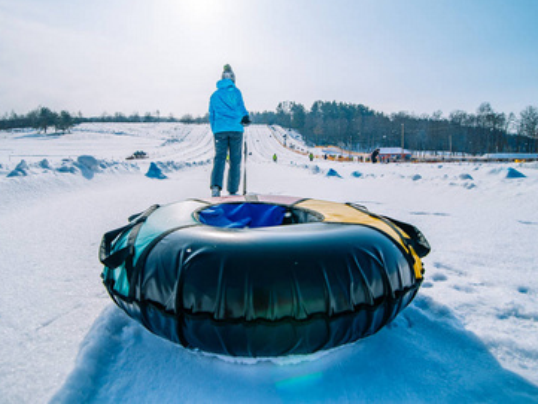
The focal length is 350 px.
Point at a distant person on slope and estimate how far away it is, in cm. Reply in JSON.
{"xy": [227, 131], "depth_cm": 470.0}
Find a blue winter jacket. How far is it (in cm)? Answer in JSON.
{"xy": [227, 108], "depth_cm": 460.6}
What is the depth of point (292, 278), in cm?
176.7
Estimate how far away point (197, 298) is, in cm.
178.1
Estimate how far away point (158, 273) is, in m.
1.876
